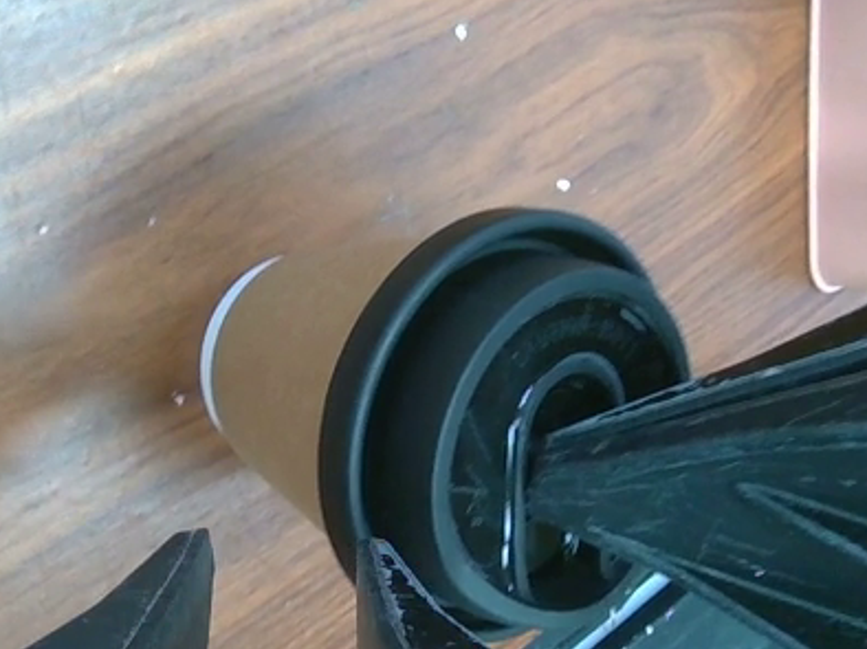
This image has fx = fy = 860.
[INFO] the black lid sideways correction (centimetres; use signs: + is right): +4.1
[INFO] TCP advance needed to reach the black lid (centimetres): 2.8
